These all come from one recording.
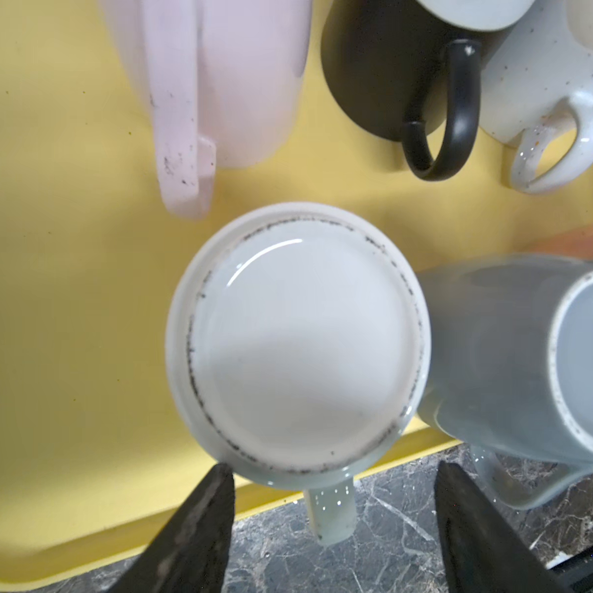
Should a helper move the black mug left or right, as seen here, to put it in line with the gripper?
Left.
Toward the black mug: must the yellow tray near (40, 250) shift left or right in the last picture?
Right.
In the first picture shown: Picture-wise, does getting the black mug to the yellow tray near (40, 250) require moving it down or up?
Down.
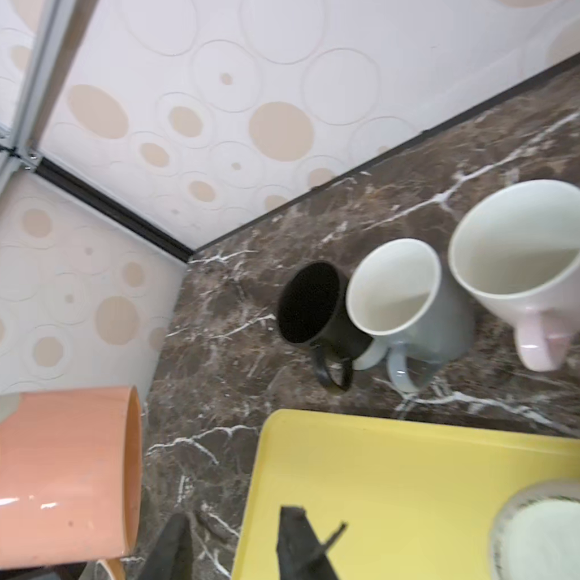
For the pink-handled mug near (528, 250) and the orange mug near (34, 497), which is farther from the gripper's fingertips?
The pink-handled mug.
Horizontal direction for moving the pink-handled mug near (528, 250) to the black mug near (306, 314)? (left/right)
Left.
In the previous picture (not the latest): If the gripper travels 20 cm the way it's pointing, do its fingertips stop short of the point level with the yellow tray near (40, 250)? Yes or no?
No.
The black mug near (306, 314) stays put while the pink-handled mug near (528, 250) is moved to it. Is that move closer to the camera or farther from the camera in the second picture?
Farther.
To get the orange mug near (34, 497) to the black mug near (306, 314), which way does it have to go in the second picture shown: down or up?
Up.
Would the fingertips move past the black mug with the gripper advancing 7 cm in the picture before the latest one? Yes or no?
No.
